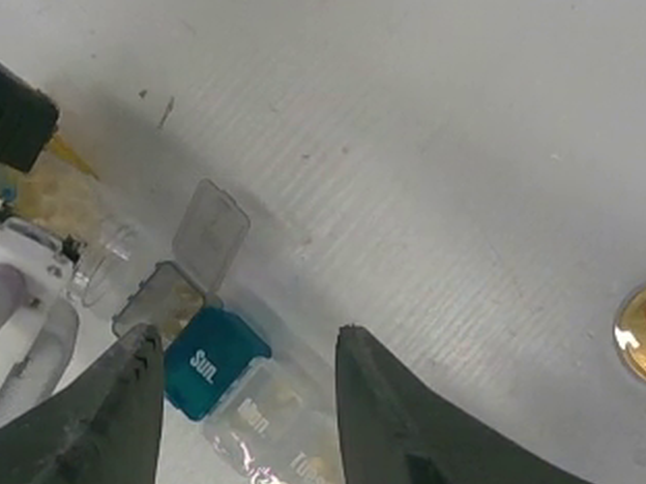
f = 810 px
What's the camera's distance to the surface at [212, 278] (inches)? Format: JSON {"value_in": 12.1}
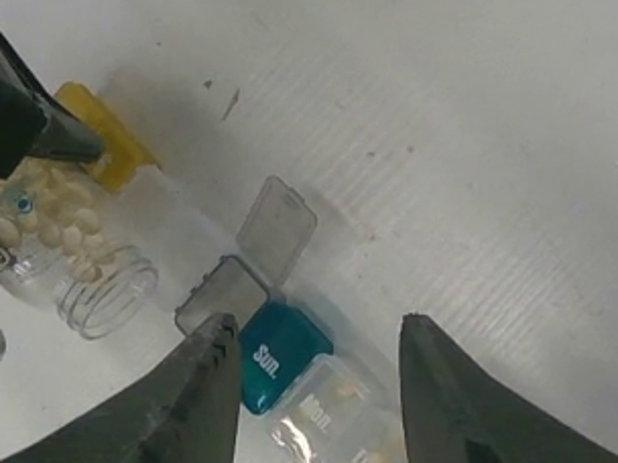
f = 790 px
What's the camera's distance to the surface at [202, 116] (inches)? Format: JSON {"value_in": 14.2}
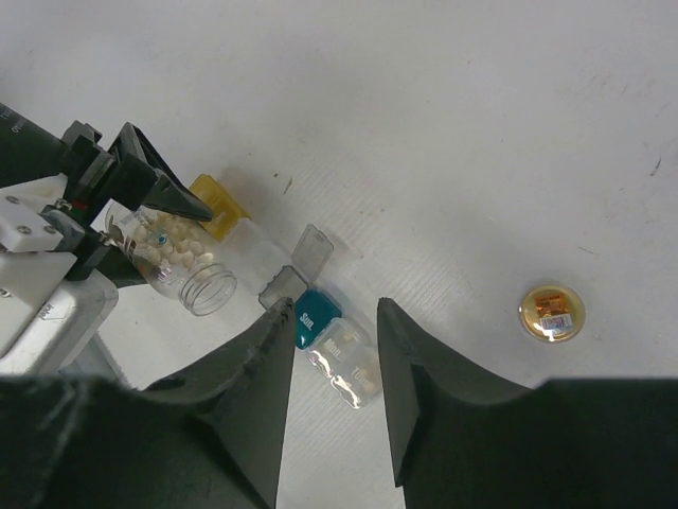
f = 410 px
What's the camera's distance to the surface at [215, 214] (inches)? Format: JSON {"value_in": 13.5}
